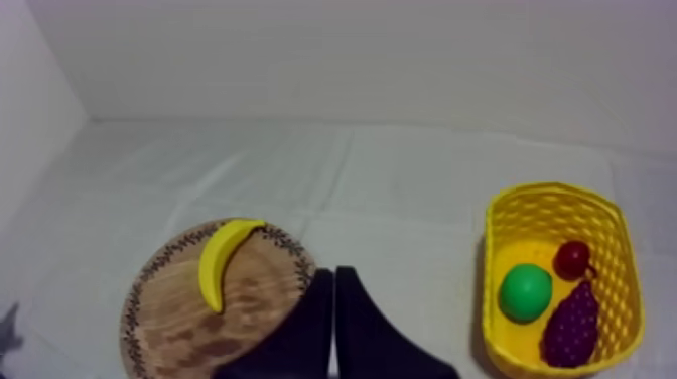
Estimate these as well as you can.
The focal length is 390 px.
Q: What's the distance from my viewpoint to the banana @ (224, 260)?
A. 51.9 cm B. 23.9 cm
A: A.
Q: What's the distance from my viewpoint to the small red fruit @ (574, 259)?
A. 66.9 cm B. 41.5 cm C. 25.7 cm D. 15.9 cm
A: B.
Q: What's the distance from my viewpoint to the green fruit @ (527, 292)?
A. 173.2 cm B. 82.0 cm C. 38.9 cm
A: C.
Q: What's the distance from my viewpoint to the spot at pixel (664, 157)?
A. 53.2 cm B. 8.8 cm C. 29.2 cm D. 16.0 cm
A: A.
Q: What's the distance from my viewpoint to the spot at pixel (548, 69)?
A. 51.6 cm B. 23.9 cm C. 111.4 cm D. 240.3 cm
A: A.
Q: What's the distance from my viewpoint to the spot at pixel (201, 113)?
A. 44.7 cm B. 15.3 cm C. 76.5 cm D. 26.1 cm
A: C.
Q: Depth-wise, which is further back, the spot at pixel (282, 83) or the spot at pixel (204, 282)?
A. the spot at pixel (204, 282) B. the spot at pixel (282, 83)
A: B.
Q: Which is the closer of the two, the spot at pixel (312, 89) or the spot at pixel (536, 209)?
A. the spot at pixel (312, 89) B. the spot at pixel (536, 209)
A: B.
